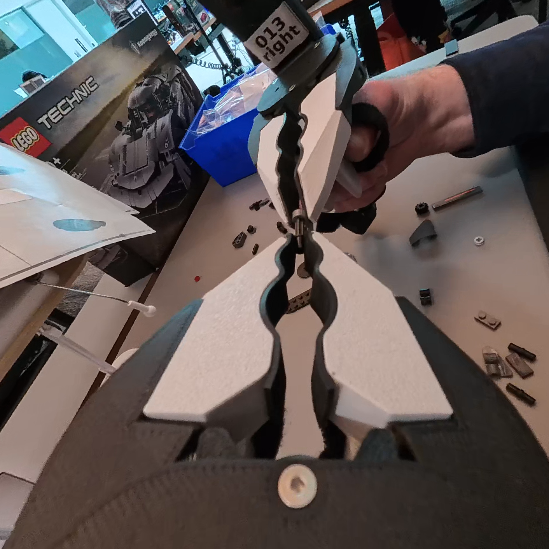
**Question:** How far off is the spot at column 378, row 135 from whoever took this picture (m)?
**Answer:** 0.194 m

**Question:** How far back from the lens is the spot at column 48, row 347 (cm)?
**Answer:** 124.2 cm

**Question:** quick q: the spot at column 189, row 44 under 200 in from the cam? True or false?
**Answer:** True

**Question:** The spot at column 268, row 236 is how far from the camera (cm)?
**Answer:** 43.8 cm

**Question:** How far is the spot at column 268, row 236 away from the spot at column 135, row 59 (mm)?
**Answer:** 393 mm

